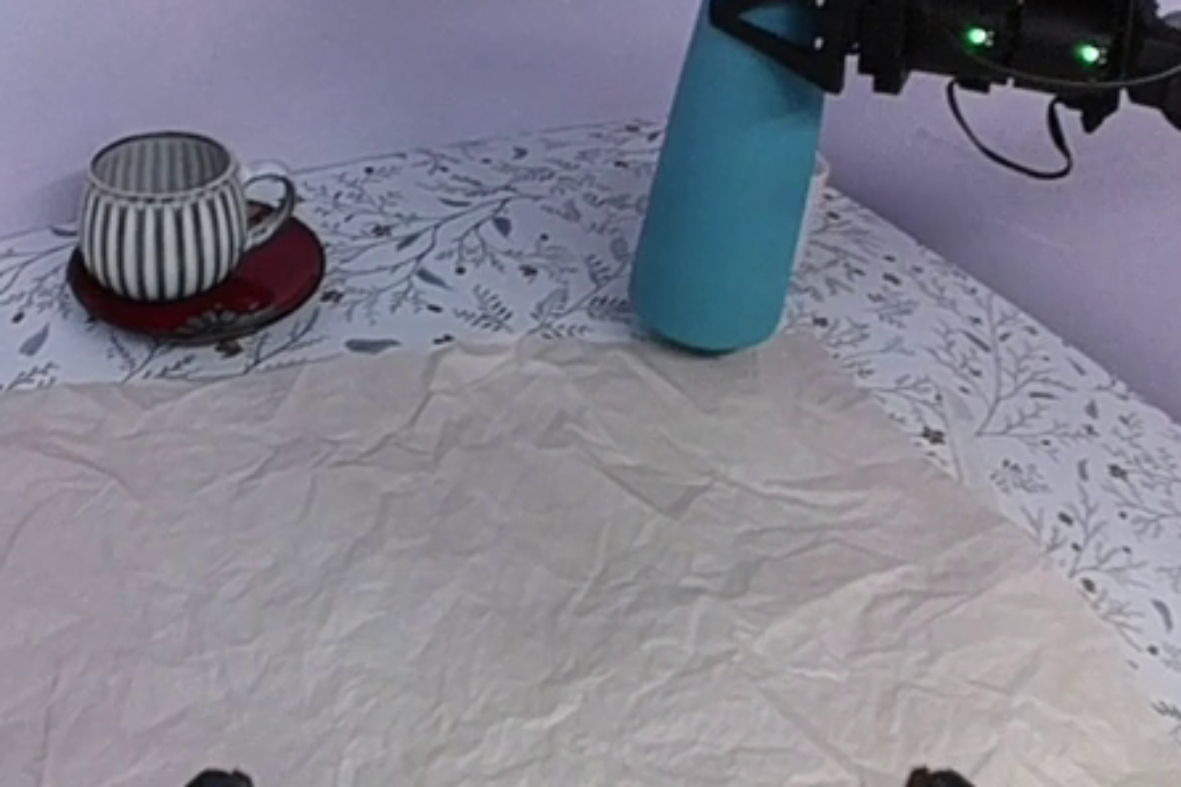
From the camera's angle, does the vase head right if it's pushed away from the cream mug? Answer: yes
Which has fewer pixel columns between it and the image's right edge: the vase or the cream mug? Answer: the vase
